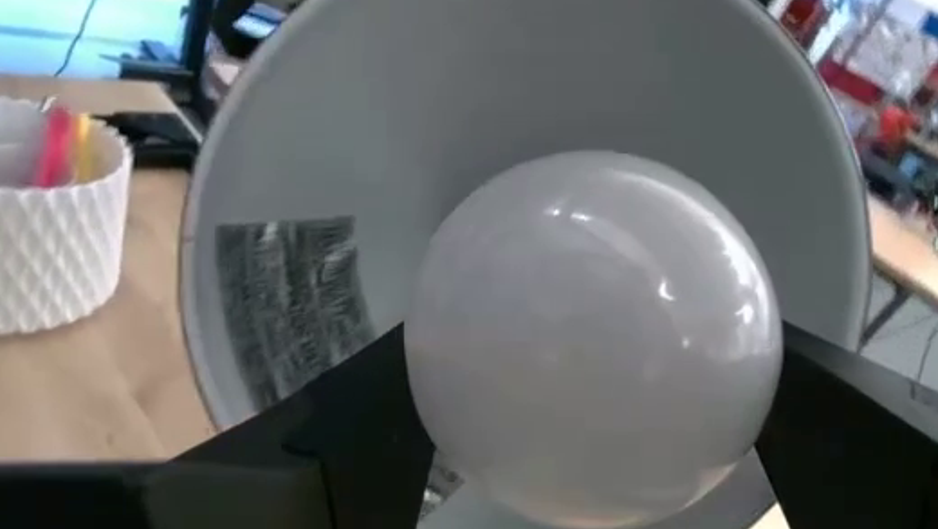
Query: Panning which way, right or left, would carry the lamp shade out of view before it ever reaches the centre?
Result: Right
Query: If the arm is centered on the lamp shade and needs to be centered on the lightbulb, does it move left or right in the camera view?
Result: Right
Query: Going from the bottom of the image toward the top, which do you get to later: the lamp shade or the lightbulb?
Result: The lamp shade
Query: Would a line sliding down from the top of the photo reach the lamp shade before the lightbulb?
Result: Yes
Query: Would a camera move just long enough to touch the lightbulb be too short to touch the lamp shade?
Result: Yes
